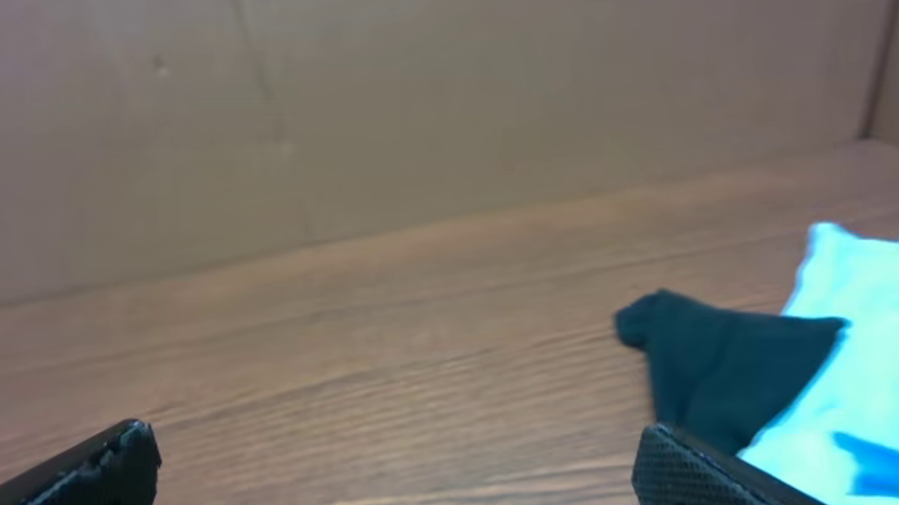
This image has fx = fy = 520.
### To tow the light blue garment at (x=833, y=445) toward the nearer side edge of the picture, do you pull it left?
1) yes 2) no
2

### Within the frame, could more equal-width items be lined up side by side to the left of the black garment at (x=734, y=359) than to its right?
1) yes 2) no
1

